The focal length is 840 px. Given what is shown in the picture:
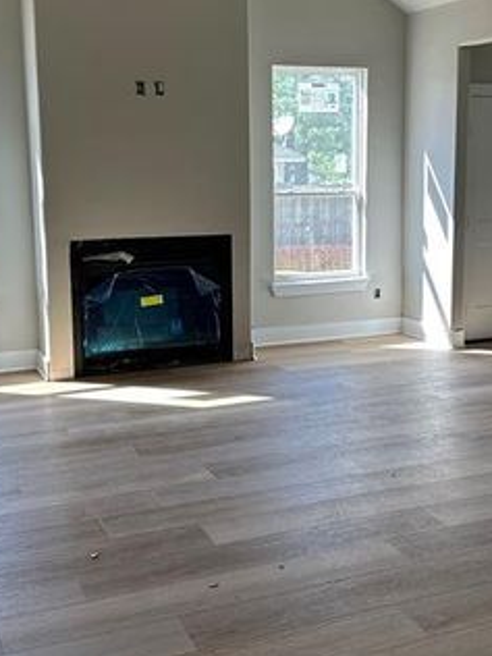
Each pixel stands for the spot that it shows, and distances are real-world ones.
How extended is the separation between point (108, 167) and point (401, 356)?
2.56 metres

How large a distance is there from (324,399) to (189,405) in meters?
0.83

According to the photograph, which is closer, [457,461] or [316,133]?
[457,461]

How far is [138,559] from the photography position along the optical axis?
3.16 meters

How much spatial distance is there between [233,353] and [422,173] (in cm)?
216

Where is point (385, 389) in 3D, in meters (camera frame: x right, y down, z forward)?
(0.89, 0.39, 5.38)

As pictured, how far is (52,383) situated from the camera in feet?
18.6

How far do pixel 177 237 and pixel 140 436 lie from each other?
1815 mm

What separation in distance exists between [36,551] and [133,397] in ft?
6.86

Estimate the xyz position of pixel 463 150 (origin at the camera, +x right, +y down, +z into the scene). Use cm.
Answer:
(167, -136, 631)

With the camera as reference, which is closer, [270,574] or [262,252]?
[270,574]

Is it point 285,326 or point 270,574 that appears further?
point 285,326

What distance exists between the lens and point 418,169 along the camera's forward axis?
6744 millimetres

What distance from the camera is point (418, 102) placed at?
6.64m

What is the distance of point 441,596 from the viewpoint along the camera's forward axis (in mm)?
2845

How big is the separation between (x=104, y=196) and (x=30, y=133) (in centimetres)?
71

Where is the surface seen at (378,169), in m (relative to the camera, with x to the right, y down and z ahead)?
(1.10, -1.32, 6.84)

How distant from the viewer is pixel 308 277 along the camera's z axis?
683 cm

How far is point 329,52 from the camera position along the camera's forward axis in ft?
21.3

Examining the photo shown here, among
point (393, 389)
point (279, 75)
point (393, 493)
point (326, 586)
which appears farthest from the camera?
point (279, 75)

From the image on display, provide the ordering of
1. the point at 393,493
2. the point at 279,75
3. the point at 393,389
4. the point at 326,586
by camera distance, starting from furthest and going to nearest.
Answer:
the point at 279,75 → the point at 393,389 → the point at 393,493 → the point at 326,586

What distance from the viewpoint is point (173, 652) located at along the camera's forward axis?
258 cm

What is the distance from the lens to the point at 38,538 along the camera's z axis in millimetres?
3344
